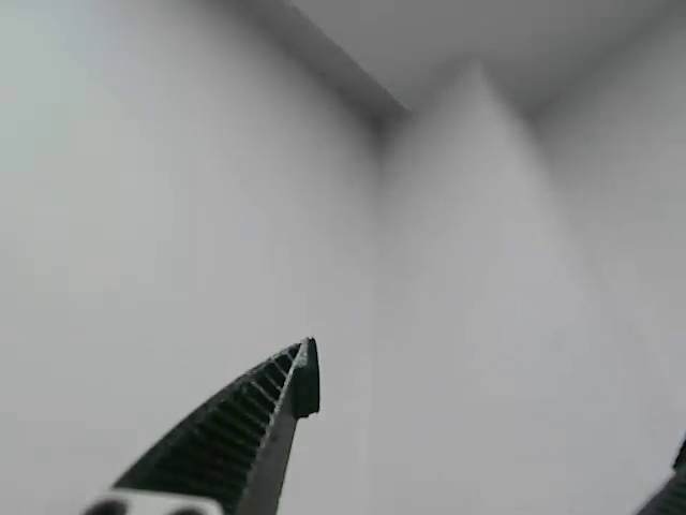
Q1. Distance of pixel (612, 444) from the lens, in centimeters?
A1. Around 50.7 centimeters.

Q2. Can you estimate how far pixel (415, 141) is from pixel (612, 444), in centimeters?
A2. Approximately 70.1 centimeters.

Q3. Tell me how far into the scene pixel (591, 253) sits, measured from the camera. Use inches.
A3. It's 30.8 inches away.

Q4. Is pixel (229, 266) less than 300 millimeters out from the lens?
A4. No.

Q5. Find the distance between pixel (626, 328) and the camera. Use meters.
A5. 0.670 meters.

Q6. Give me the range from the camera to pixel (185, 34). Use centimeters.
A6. Around 79.2 centimeters.

